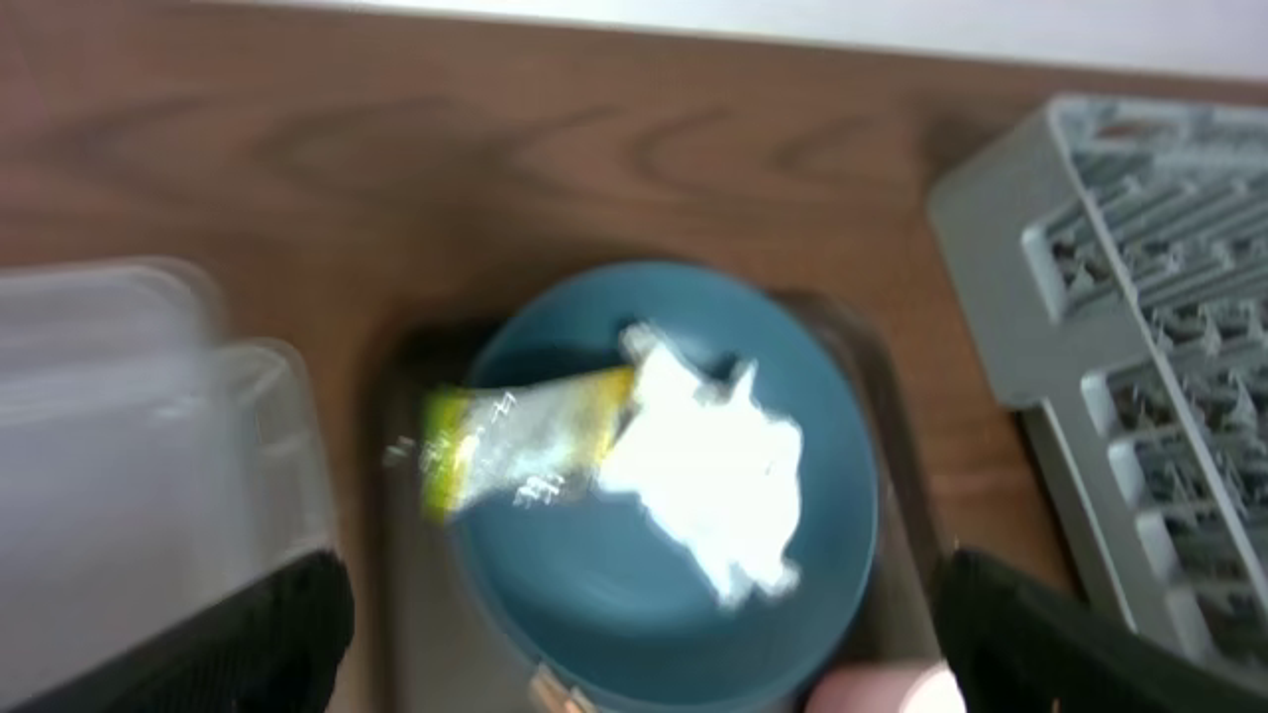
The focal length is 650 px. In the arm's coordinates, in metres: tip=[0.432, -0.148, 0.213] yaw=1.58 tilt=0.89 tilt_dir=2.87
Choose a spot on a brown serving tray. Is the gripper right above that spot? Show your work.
Brown serving tray: pixel (456, 672)
Going straight down, the gripper lands at: (492, 604)
Offset right in the picture ≈ -0.007 m
Offset up in the picture ≈ -0.027 m
Picture right, in the arm's axes = (cos(yaw), sin(yaw)) = (cos(1.58), sin(1.58)) = (-0.009, 1.000)
Picture up, in the arm's axes = (-sin(yaw), cos(yaw)) = (-1.000, -0.009)
Move = offset right · picture right + offset up · picture up = -0.007 · (-0.009, 1.000) + (-0.027) · (-1.000, -0.009) = (0.027, -0.007) m
New position = tip + move = (0.432, -0.148) + (0.027, -0.007) = (0.459, -0.155) m
Length of the move = √(0.027² + (-0.007)²) = 0.028 m
Lined up (within 0.02 m)? 0.028 ≥ 0.02, so no
